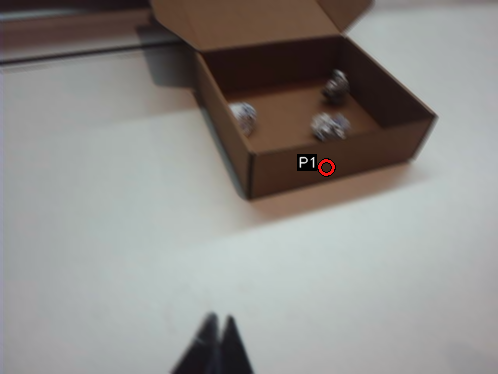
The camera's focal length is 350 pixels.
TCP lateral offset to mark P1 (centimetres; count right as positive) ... 7.8
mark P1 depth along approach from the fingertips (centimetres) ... 25.7
